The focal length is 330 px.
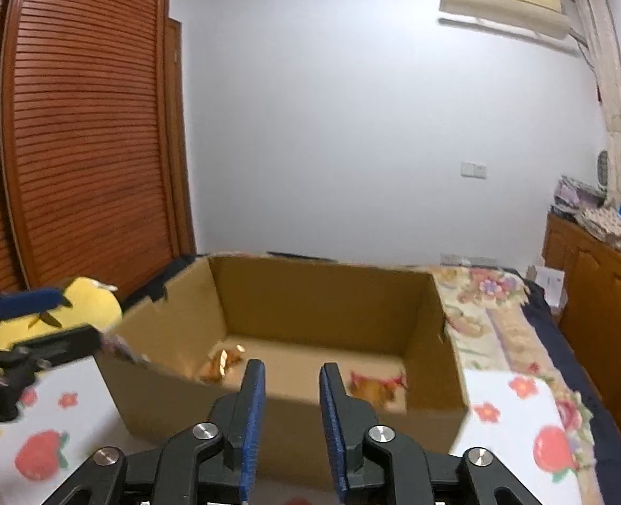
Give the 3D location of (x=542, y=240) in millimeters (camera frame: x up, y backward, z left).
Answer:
(128, -1829, -1595)

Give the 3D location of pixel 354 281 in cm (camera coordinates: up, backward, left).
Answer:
(-3.5, -40.3, -5.5)

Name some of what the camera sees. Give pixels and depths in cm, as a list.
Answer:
- flowered bedspread (501, 316): 99.6 cm

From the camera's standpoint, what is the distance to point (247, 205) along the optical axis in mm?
2250

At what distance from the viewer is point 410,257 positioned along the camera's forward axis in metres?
2.116

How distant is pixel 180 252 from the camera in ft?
4.361

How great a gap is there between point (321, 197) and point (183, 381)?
1972mm

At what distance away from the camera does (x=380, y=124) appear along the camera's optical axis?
6.151 feet

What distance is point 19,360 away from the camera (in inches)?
3.99

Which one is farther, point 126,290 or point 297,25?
point 297,25

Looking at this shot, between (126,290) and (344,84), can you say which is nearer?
(126,290)

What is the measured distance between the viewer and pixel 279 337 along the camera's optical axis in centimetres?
45.1

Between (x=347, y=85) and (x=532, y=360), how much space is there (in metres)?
1.767

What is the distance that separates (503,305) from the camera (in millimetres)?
1066

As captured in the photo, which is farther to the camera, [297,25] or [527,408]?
[297,25]

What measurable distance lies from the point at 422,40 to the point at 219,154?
1.564 meters

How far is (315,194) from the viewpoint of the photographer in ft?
6.956

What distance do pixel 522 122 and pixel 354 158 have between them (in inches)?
45.32
